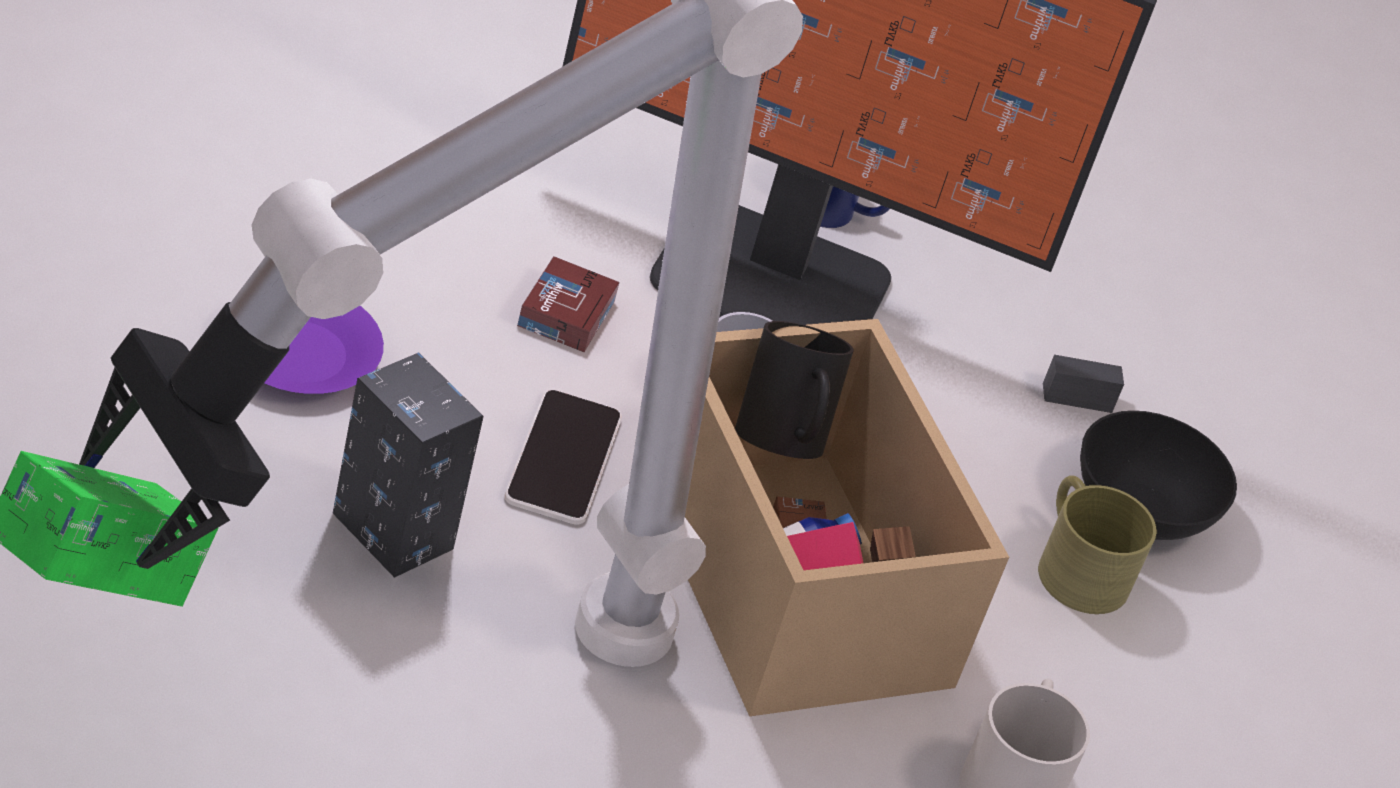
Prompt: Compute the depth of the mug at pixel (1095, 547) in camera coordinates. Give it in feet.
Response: The distance between the camera and the mug at pixel (1095, 547) comes out to 8.6 ft.

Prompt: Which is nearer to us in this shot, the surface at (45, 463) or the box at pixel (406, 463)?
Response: In the comparison between the surface at (45, 463) and the box at pixel (406, 463), the closer to the camera is the surface at (45, 463).

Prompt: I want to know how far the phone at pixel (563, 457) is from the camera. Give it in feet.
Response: The distance between the lens and the phone at pixel (563, 457) is 8.8 ft.

